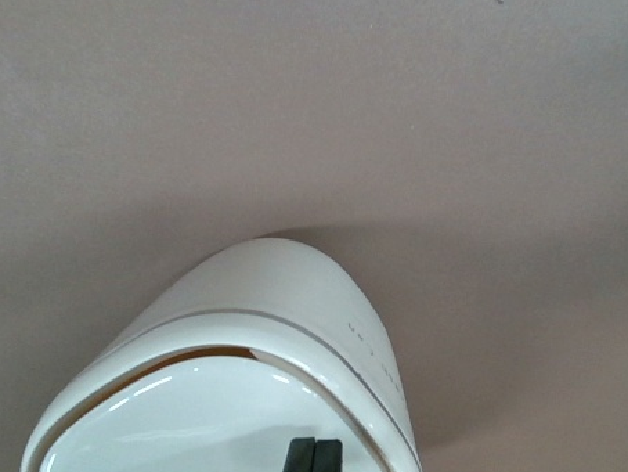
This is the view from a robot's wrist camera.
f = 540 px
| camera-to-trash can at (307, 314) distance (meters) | 0.179 |
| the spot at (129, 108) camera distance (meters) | 0.274 |
